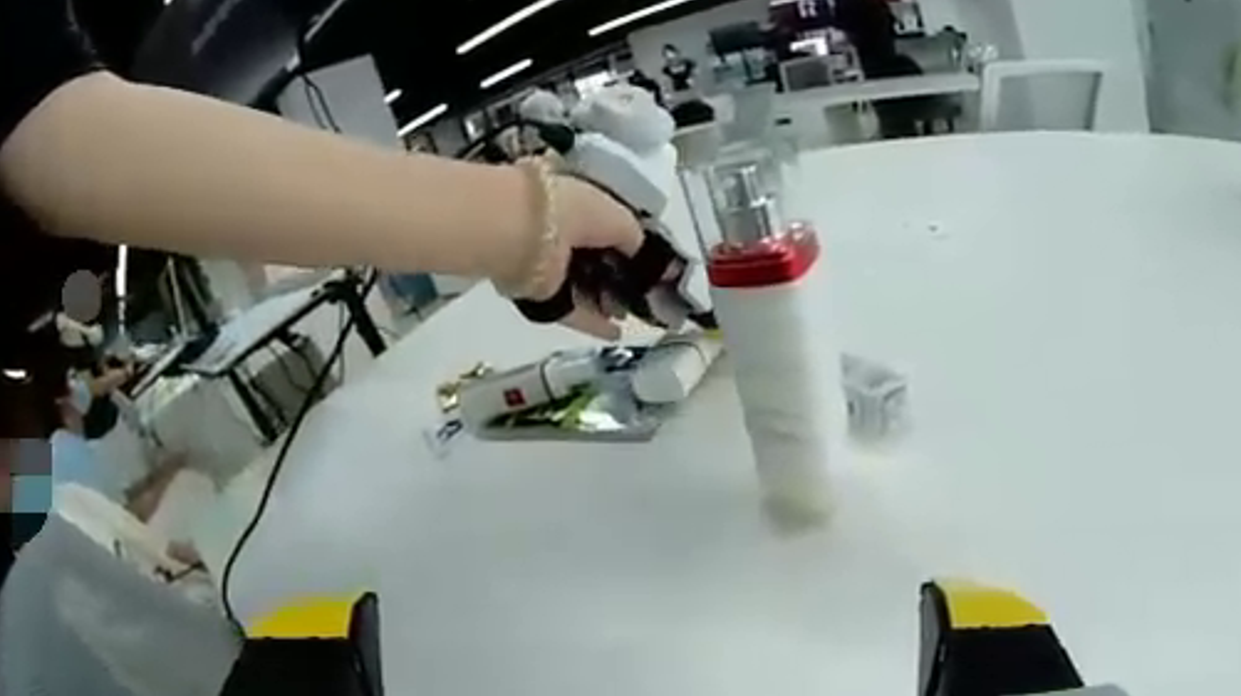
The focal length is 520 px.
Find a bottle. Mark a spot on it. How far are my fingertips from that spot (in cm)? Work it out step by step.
Where the fingertips would meet: at (690, 578), depth ≈ 12.8 cm
Bottle: at (761, 246), depth ≈ 17.9 cm
Ahead = object depth − fingertip depth = 17.9 − 12.8 = 5.1 cm
Right of the fingertips ≈ 2.9 cm
Down from the fingertips ≈ -9.7 cm
Total distance = √(ahead² + right² + down²) = √(5.1² + 2.9² + (-9.7)²) = 11.3 cm
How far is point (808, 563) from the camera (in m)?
0.212
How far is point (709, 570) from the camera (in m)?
0.227
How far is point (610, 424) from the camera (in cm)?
35.4
